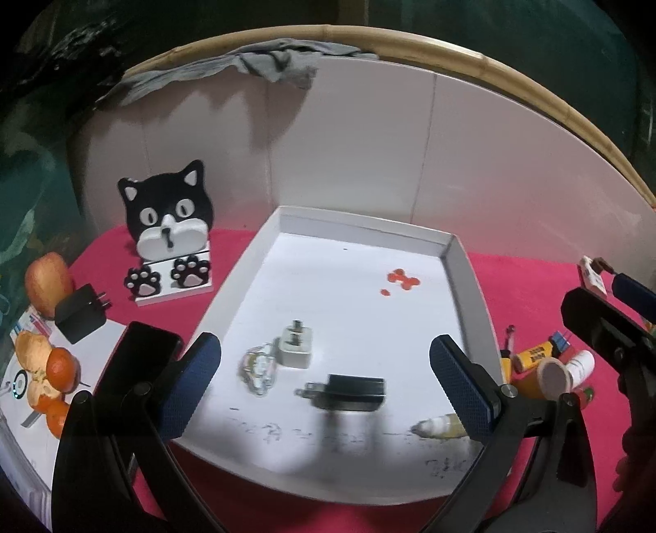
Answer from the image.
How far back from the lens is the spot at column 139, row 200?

Around 24.2cm.

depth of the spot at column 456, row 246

Around 30.2cm.

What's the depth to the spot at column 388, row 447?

Around 15.1cm.

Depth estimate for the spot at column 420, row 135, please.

Around 26.1cm.

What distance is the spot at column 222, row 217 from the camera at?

Around 34.5cm.

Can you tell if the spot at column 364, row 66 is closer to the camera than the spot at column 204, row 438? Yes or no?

No.

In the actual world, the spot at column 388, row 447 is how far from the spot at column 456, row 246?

Around 25.8cm.

